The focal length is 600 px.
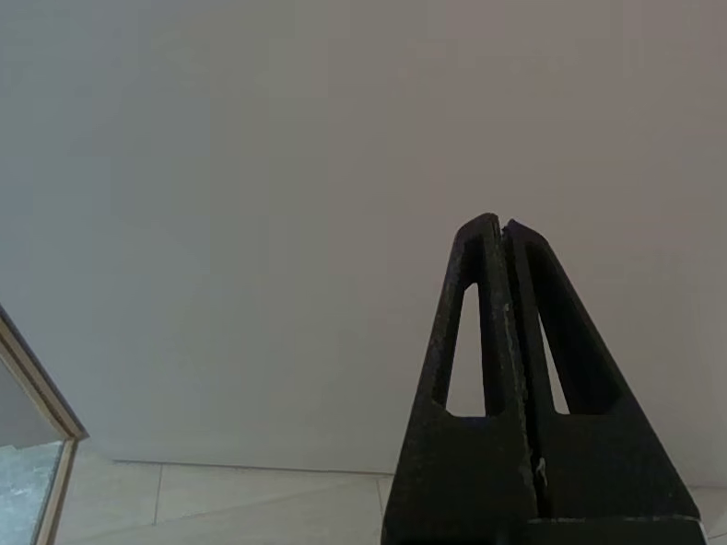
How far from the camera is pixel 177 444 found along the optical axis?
33.95 inches

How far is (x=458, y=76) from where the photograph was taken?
0.45 m

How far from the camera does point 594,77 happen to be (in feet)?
1.44

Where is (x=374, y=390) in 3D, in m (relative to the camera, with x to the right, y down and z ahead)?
(0.015, 0.143, 0.727)

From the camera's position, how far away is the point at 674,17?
1.312 feet

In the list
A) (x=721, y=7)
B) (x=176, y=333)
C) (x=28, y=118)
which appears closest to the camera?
(x=721, y=7)

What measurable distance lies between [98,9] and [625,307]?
1.744 ft

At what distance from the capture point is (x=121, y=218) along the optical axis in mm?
589

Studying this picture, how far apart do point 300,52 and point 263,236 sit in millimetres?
190

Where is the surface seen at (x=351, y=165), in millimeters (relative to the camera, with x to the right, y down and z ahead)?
(-9, -91, 518)

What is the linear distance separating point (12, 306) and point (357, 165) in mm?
428

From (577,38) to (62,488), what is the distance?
2.913 feet

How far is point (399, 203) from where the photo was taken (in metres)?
0.54

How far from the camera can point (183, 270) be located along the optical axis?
2.060 ft

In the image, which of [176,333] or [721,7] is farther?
[176,333]

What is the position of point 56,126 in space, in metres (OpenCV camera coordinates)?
(-0.251, -0.121, 0.527)

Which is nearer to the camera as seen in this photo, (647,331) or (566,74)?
(566,74)

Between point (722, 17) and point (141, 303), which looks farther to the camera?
point (141, 303)

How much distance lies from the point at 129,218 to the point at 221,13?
0.23 m

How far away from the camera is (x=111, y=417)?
834mm

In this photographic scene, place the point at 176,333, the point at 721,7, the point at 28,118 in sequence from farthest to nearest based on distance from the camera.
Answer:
the point at 176,333 > the point at 28,118 > the point at 721,7

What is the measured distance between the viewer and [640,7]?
39.9 cm

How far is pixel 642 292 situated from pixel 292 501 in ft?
1.81
